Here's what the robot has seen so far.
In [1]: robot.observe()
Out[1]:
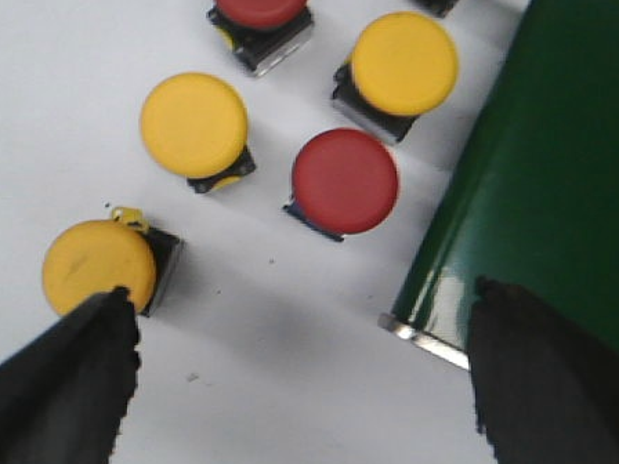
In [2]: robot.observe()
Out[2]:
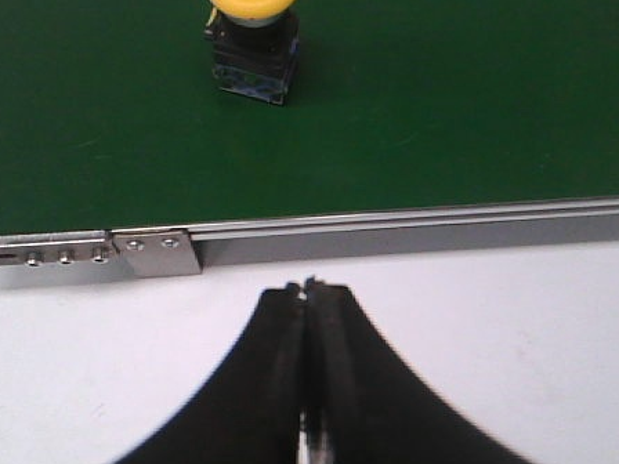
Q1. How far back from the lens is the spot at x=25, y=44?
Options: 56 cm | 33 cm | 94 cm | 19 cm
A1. 33 cm

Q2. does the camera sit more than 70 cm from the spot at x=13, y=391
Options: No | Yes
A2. No

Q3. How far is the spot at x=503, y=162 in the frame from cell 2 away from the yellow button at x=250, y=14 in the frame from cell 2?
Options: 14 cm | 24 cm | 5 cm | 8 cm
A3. 14 cm

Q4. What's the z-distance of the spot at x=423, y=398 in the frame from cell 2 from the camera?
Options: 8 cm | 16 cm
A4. 8 cm

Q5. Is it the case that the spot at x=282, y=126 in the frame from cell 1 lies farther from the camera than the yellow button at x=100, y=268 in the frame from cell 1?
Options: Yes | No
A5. Yes

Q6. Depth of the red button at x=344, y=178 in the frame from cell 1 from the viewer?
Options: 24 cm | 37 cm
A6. 24 cm

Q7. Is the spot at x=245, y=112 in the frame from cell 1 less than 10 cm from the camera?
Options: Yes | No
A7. No

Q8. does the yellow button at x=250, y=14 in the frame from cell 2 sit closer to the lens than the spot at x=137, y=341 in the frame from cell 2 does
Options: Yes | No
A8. Yes

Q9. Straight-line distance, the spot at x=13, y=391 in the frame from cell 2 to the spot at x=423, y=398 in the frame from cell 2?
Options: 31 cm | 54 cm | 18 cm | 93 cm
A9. 31 cm

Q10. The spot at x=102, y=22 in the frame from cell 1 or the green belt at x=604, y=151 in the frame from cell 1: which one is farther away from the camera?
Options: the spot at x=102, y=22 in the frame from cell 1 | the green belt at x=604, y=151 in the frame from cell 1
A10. the spot at x=102, y=22 in the frame from cell 1

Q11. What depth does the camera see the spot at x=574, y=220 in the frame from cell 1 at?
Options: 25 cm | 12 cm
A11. 25 cm

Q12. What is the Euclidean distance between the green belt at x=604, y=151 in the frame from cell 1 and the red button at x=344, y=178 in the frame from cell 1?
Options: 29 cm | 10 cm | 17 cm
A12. 10 cm

